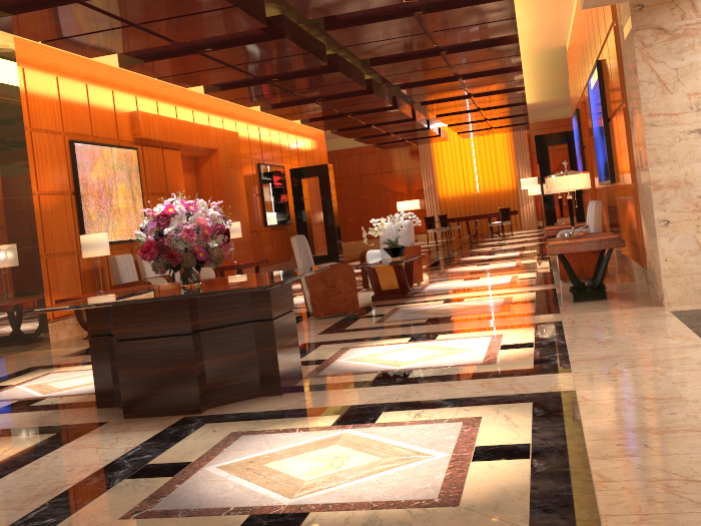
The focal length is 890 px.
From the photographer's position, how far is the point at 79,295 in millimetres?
11679

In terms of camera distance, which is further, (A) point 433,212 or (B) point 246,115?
(A) point 433,212

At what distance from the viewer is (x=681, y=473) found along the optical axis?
10.9 feet

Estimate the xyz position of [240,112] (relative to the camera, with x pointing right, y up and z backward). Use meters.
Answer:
(-2.39, 3.27, -19.15)

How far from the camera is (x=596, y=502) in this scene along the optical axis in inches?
123

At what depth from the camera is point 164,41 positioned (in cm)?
971

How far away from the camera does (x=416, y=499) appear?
336 centimetres

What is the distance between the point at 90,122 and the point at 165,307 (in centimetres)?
784

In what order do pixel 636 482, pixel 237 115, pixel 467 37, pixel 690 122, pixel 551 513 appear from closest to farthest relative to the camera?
pixel 551 513 < pixel 636 482 < pixel 690 122 < pixel 467 37 < pixel 237 115

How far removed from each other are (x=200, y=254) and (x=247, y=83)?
8092 mm

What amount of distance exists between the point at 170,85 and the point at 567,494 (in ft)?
44.2

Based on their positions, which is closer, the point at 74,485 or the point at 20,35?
the point at 74,485

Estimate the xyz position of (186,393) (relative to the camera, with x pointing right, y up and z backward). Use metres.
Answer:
(-1.00, -0.79, -5.43)

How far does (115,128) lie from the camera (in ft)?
43.2

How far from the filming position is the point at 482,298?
1023 cm

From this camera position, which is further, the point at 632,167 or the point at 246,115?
the point at 246,115

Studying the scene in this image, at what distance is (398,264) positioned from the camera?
431 inches

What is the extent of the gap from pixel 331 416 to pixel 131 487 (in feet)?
4.34

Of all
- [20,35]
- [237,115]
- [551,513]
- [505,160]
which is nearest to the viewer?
[551,513]

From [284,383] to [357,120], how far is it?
14893mm

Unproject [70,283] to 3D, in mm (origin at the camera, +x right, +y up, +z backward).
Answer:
(-3655, -262, -11485)

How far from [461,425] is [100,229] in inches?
352

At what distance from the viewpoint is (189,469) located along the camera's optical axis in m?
4.16
